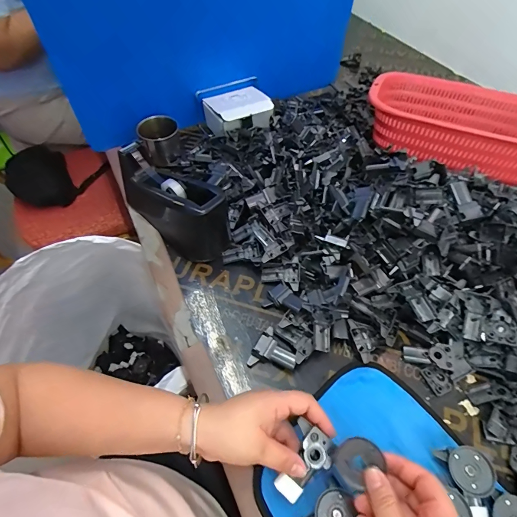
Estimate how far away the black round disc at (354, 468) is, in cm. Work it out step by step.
Edges: (339, 483), (379, 448)
Real span ≈ 4.8 cm
Span in the image = √((379 - 339)² + (483 - 448)²) = 53 px
Focal length ≈ 330 px
Distance = focal length · real span / span in the image = 330 · 4.8 / 53 = 29.9 cm
